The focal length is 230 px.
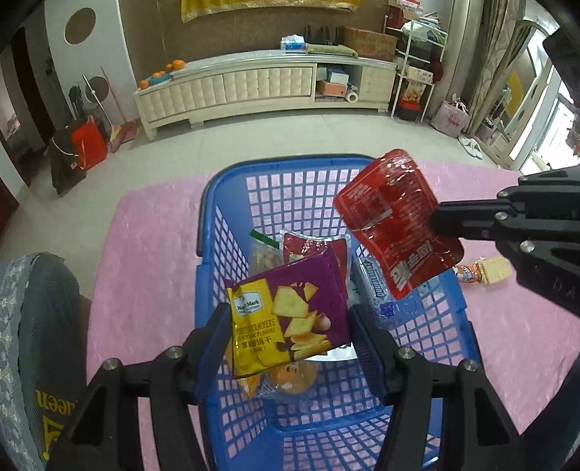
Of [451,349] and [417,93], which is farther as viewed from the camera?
[417,93]

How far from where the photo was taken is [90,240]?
805mm

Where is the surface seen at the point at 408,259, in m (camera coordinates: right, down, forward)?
(0.073, 0.014, 0.131)

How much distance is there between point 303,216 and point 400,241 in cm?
12.6

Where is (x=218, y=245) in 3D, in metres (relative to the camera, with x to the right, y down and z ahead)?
(-0.052, 0.007, 0.167)

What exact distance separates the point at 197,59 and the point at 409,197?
167.4 centimetres

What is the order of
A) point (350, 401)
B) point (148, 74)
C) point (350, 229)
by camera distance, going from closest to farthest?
point (350, 229)
point (350, 401)
point (148, 74)

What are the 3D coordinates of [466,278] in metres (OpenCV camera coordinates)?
(0.244, 0.056, 0.250)

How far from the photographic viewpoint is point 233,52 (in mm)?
1152

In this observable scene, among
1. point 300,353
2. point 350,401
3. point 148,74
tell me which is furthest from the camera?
point 148,74

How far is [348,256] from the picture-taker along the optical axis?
0.736 feet

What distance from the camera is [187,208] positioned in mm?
331

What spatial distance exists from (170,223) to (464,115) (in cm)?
188.7

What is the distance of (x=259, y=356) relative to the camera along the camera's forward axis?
0.108 m

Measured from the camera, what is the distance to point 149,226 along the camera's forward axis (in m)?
0.313

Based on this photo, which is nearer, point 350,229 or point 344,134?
point 350,229

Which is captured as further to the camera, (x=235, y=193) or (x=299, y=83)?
(x=299, y=83)

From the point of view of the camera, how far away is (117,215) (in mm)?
328

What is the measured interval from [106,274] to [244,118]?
4.226ft

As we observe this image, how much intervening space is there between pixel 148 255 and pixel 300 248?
0.712 feet

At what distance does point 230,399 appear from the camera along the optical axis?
0.384 ft

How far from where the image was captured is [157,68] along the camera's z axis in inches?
42.91
